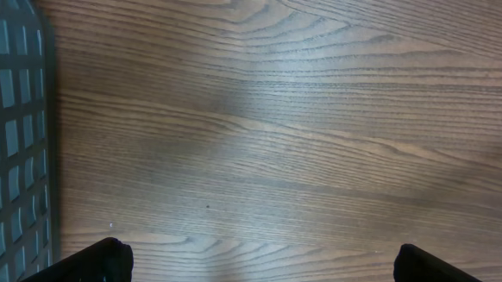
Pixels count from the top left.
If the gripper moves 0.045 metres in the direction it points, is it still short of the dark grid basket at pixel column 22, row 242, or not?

Yep.

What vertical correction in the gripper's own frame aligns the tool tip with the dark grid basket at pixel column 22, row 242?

0.097 metres down.

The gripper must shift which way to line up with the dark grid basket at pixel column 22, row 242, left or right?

left

